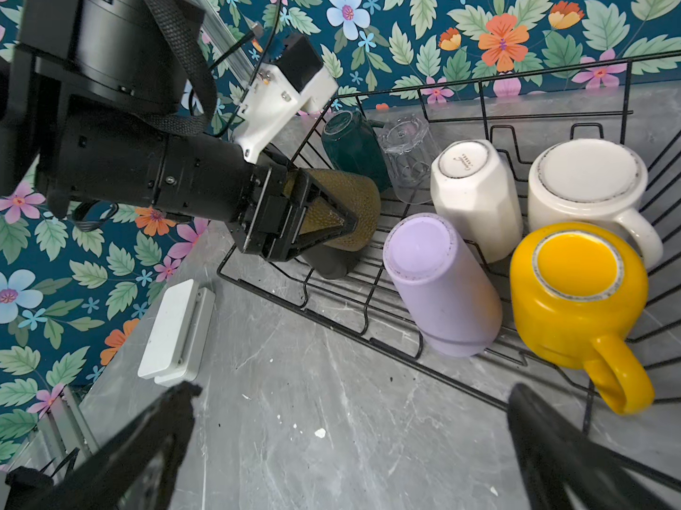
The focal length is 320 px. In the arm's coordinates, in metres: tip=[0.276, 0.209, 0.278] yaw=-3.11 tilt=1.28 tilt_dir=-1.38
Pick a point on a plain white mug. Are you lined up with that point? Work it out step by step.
Plain white mug: at (587, 175)
Spot straight below the gripper: (490, 493)
Gap right in the picture ~ 0.153 m
Gap up in the picture ~ 0.178 m
Picture right, in the arm's axes = (cos(yaw), sin(yaw)) = (cos(-3.11), sin(-3.11)) = (-1.000, -0.032)
Picture up, in the arm's axes = (-sin(yaw), cos(yaw)) = (0.032, -1.000)
Move = gap right * picture right + gap up * picture up = 0.153 * (-1.000, -0.032) + 0.178 * (0.032, -1.000) = (-0.147, -0.183) m
Target = tip + move = (0.276, 0.209) + (-0.147, -0.183) = (0.129, 0.026) m
Distance to move = sqrt((-0.147)**2 + (-0.183)**2) = 0.235 m
Lined up (within 0.02 m)? 0.235 >= 0.02, so no
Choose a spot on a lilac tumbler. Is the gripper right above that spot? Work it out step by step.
Lilac tumbler: at (445, 290)
Spot straight below the gripper: (490, 493)
Gap right in the picture ~ 0.022 m (measured in the arm's xy plane; from this camera angle, the point appears left of the landing spot)
Gap up in the picture ~ 0.099 m
Picture right, in the arm's axes = (cos(yaw), sin(yaw)) = (cos(-3.11), sin(-3.11)) = (-1.000, -0.032)
Picture up, in the arm's axes = (-sin(yaw), cos(yaw)) = (0.032, -1.000)
Move = gap right * picture right + gap up * picture up = 0.022 * (-1.000, -0.032) + 0.099 * (0.032, -1.000) = (-0.019, -0.100) m
Target = tip + move = (0.276, 0.209) + (-0.019, -0.100) = (0.257, 0.109) m
Distance to move = sqrt((-0.019)**2 + (-0.100)**2) = 0.102 m
Lined up (within 0.02 m)? 0.102 >= 0.02, so no
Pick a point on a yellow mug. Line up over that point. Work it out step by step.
Yellow mug: at (578, 272)
Spot straight below the gripper: (490, 493)
Gap right in the picture ~ 0.107 m
Gap up in the picture ~ 0.094 m
Picture right, in the arm's axes = (cos(yaw), sin(yaw)) = (cos(-3.11), sin(-3.11)) = (-1.000, -0.032)
Picture up, in the arm's axes = (-sin(yaw), cos(yaw)) = (0.032, -1.000)
Move = gap right * picture right + gap up * picture up = 0.107 * (-1.000, -0.032) + 0.094 * (0.032, -1.000) = (-0.104, -0.097) m
Target = tip + move = (0.276, 0.209) + (-0.104, -0.097) = (0.172, 0.112) m
Distance to move = sqrt((-0.104)**2 + (-0.097)**2) = 0.142 m
Already lined up (within 0.02 m)? 0.142 >= 0.02, so no
